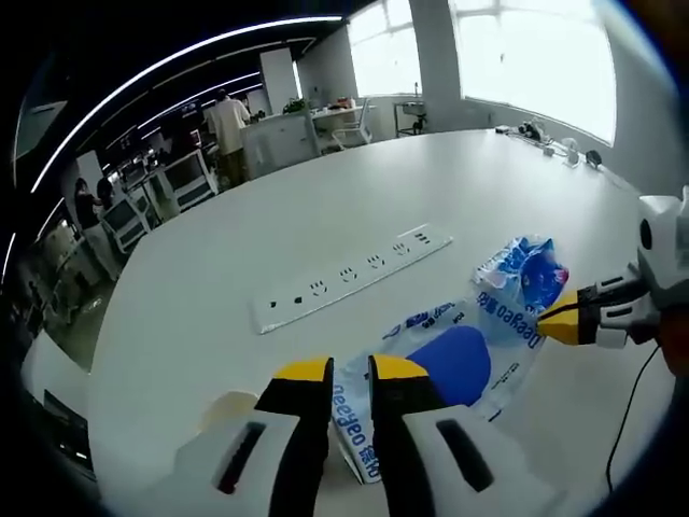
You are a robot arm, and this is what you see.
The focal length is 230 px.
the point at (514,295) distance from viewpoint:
0.19 m
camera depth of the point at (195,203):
1.80 m
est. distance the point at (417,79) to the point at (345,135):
1.40 m
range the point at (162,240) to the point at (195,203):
1.70 m
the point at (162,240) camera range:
0.50 m
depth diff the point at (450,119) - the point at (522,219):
1.83 m
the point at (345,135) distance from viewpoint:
2.34 m
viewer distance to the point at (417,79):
2.29 m
